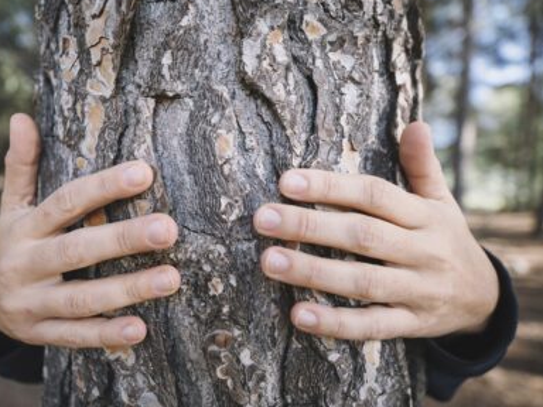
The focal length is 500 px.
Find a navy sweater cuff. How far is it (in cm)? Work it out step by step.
Pixel: (473, 346)
Edges: (431, 396), (514, 291)
Size in pixels = √((514 - 431)² + (396 - 291)²) = 134 px
Actual size ≈ 9.5 cm
Distance from the camera = focal length × actual size / size in pixels = 500 × 9.5 / 134 = 35.4 cm
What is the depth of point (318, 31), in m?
0.289
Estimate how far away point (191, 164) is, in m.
0.286
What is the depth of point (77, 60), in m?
0.299
